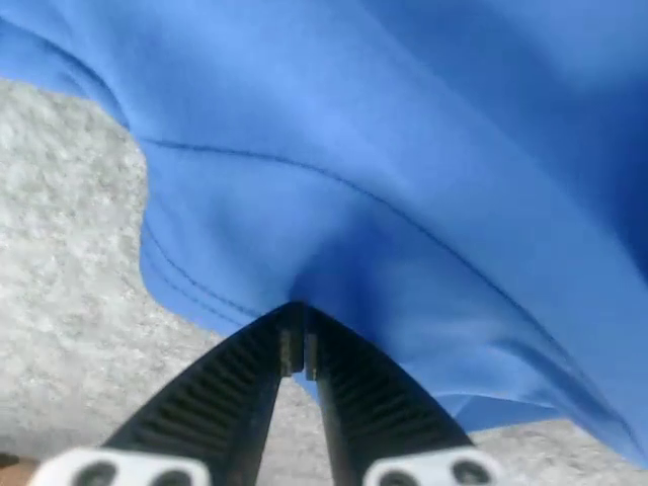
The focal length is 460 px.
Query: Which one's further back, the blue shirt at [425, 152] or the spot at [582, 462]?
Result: That would be the spot at [582, 462].
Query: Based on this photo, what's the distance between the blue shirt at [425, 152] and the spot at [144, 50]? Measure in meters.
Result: Close to 0.060m.
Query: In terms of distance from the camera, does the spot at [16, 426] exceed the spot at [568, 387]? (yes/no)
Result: Yes.
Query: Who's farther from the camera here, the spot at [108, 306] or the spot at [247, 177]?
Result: The spot at [108, 306] is more distant.
